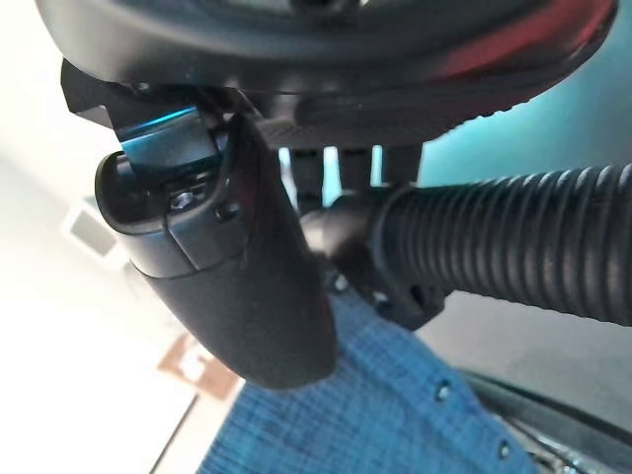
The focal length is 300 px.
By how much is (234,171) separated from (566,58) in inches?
2.40

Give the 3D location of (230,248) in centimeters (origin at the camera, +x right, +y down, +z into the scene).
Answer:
(-1.6, 0.0, 5.8)

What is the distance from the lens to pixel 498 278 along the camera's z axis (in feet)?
0.243

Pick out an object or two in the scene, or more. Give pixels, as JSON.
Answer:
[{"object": "black ribbed rubber grip", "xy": [513, 253]}]

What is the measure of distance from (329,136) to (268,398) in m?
0.081

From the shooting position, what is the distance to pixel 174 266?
6.0cm

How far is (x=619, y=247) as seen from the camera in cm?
5.4

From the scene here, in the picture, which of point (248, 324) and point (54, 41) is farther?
point (248, 324)

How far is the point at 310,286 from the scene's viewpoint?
0.077 meters

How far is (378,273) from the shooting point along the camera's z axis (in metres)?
0.097

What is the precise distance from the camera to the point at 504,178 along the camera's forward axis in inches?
2.85

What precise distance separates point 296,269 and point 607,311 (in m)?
0.065

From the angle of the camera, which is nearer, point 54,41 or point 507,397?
point 54,41

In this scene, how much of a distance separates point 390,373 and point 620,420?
222 millimetres

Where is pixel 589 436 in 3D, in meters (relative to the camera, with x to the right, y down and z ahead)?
(0.202, 0.139, 0.217)

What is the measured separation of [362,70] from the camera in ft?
0.157

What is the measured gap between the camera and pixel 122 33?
43mm

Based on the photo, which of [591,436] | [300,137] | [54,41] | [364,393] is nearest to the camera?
[54,41]
